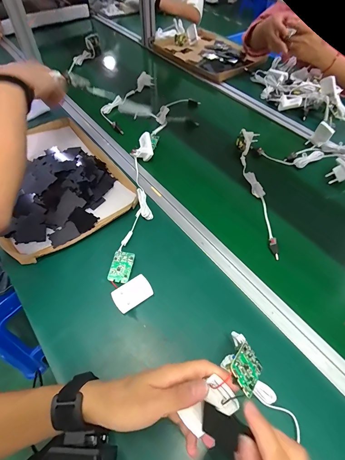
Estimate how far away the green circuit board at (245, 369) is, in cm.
28.1
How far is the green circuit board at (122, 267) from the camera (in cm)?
44.8
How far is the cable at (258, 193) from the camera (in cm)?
56.5
